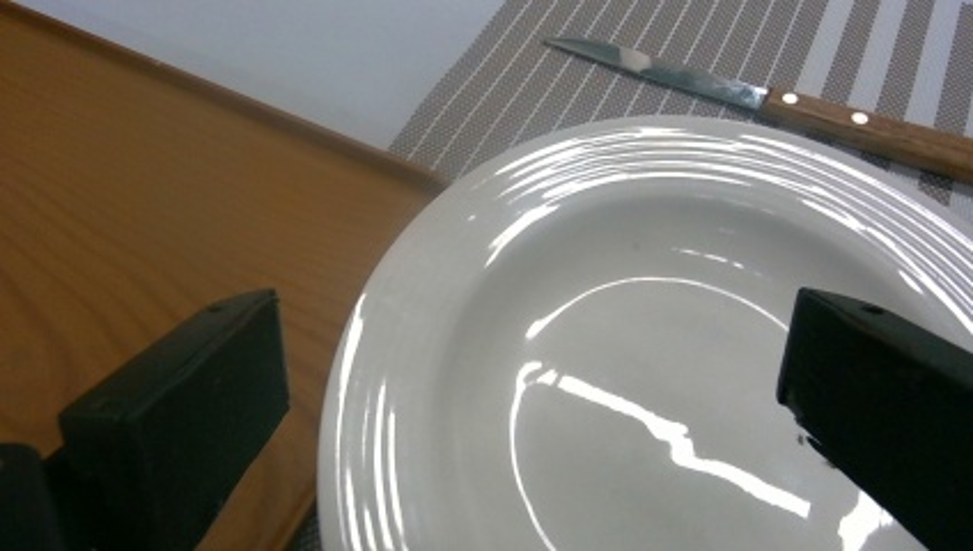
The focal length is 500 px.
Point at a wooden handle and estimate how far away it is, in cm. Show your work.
Location: (909, 143)
Endpoints: (865, 150), (874, 115)
Size in the image = sqrt((874 - 865)^2 + (150 - 115)^2) = 36 px
Actual size ≈ 1.4 cm
Distance = focal length * actual size / size in the image = 500 * 1.4 / 36 = 19.4 cm
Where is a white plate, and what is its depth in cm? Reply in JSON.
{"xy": [556, 418], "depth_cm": 16.2}
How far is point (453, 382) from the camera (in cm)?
15.5
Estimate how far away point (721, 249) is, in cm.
17.6
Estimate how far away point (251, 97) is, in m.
0.250
